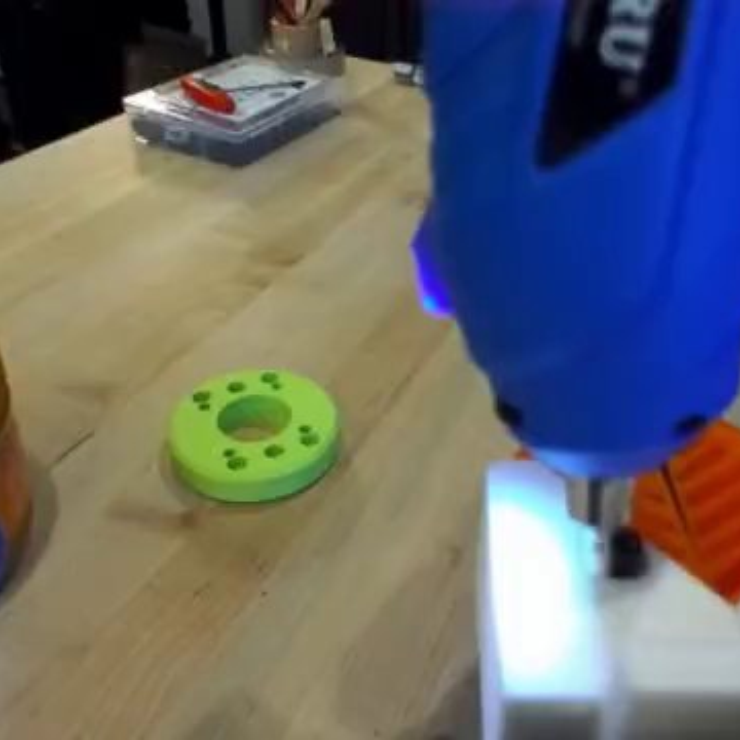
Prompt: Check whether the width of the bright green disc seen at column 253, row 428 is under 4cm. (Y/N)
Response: N

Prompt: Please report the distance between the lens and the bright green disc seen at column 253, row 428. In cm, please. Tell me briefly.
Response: About 41cm.

